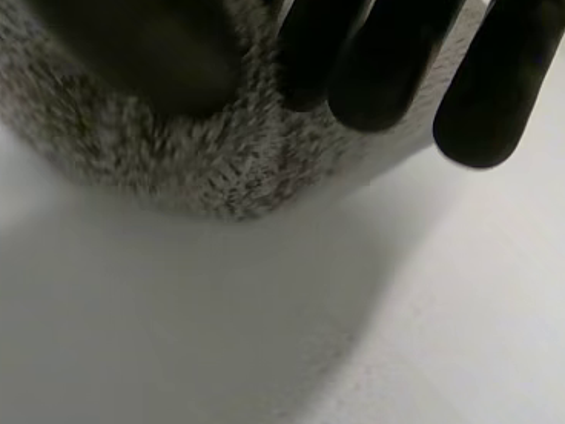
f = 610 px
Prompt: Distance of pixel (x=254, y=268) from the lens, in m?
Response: 0.138 meters.

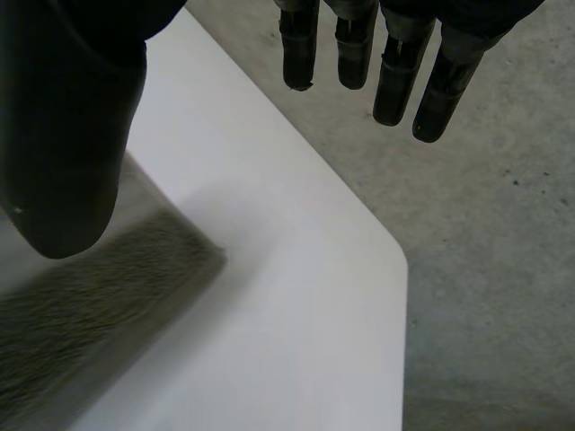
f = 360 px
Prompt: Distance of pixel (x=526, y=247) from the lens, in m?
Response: 0.582 meters.

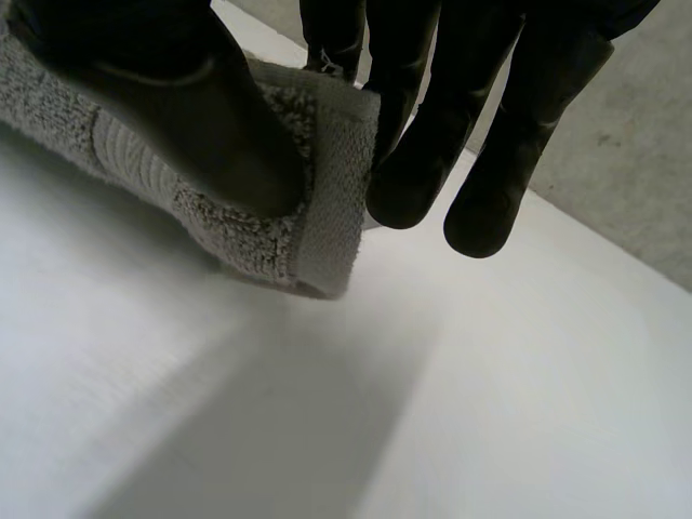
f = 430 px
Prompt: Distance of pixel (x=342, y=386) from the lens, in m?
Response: 0.210 meters.

